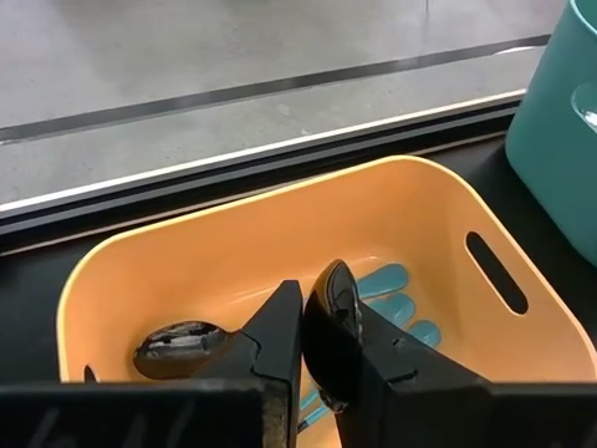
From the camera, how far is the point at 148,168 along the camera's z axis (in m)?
1.348

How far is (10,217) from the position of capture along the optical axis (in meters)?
0.252

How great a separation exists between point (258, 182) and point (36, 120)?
1.528 metres

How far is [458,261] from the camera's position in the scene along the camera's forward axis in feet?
0.750

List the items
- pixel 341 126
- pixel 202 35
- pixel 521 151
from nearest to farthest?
pixel 521 151
pixel 341 126
pixel 202 35

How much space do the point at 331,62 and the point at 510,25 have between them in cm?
95.4

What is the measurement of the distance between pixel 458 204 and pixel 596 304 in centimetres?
13.6

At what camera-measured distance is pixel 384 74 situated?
5.658 feet

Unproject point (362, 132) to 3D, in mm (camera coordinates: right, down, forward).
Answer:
(49, -71, 316)

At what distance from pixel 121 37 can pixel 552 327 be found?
200.1 centimetres

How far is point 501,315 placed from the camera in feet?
0.684

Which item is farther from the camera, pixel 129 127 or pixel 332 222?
pixel 129 127

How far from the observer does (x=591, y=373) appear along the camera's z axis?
16.7 centimetres

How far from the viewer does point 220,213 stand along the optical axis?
7.66 inches

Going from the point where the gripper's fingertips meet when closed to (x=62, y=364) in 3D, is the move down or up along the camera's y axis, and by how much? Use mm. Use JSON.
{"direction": "down", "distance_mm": 34}

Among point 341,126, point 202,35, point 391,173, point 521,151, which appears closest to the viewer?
point 391,173

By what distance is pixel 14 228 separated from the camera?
0.810ft

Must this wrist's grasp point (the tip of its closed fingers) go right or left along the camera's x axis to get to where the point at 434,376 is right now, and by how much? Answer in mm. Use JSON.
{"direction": "right", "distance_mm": 17}

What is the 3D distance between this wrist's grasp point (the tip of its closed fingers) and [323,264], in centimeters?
15.2

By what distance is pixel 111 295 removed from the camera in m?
0.188

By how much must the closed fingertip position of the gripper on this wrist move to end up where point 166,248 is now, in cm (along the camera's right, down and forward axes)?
(-6.9, -0.8, 8.6)

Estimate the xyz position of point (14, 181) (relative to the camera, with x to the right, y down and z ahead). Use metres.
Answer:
(-0.949, -0.144, 1.278)

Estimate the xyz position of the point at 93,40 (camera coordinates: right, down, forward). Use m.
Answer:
(-0.904, -0.810, 1.717)

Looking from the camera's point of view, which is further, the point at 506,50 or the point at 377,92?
the point at 506,50

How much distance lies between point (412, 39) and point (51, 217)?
1955mm

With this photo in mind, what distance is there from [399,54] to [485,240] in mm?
1806

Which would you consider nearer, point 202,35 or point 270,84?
point 270,84
